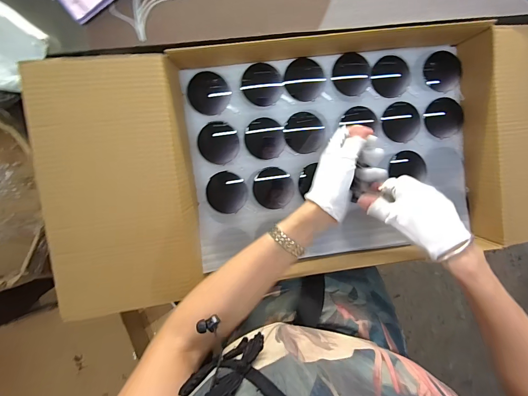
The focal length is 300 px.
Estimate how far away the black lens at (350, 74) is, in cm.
46.8
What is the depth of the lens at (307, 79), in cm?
46.2
